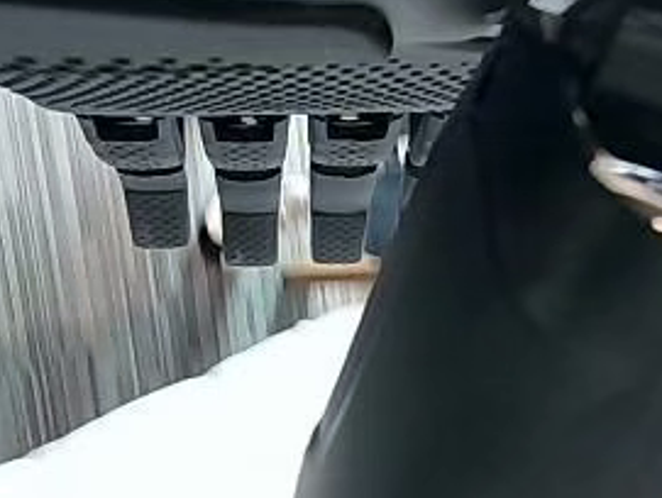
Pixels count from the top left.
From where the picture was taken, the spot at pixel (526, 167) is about 6 centimeters away.
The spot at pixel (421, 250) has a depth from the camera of 7 centimeters.
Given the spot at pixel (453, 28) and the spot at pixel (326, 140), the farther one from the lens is the spot at pixel (326, 140).
